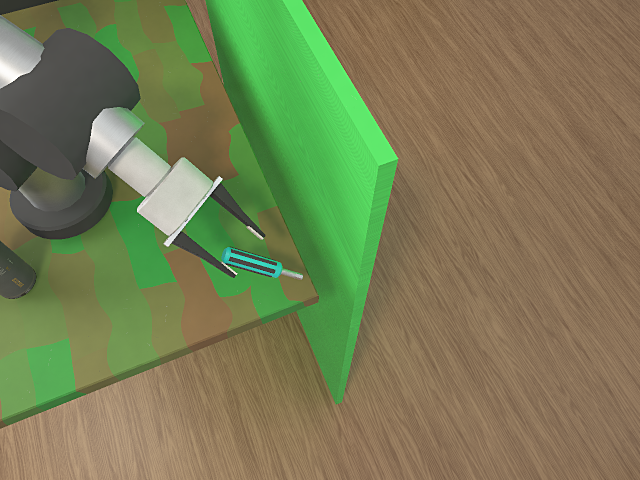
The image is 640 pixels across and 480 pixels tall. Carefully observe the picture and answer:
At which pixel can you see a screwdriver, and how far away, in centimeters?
(256, 263), 63.0 centimeters

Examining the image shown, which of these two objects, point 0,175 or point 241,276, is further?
point 241,276

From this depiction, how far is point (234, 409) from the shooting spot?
1.539 metres

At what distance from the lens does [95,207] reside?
29.41 inches

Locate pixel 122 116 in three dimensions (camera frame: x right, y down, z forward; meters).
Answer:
(-0.208, -0.130, 0.540)

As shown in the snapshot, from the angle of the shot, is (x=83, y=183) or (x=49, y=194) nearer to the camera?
(x=49, y=194)

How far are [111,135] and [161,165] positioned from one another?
2.47 inches

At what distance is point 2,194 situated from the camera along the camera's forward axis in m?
0.794

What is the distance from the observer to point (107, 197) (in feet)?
2.525

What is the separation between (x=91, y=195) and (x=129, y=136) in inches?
10.17

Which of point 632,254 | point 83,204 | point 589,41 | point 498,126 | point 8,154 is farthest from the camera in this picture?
point 589,41

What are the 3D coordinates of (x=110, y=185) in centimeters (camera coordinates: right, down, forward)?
(-32.1, -8.3, 78.7)

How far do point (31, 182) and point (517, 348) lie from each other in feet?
4.754

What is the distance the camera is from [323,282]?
3.213 feet

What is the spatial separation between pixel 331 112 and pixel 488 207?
4.771 feet

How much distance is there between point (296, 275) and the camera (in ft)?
2.170

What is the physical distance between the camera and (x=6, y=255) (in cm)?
65.5

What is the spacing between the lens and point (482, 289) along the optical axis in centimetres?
172.2
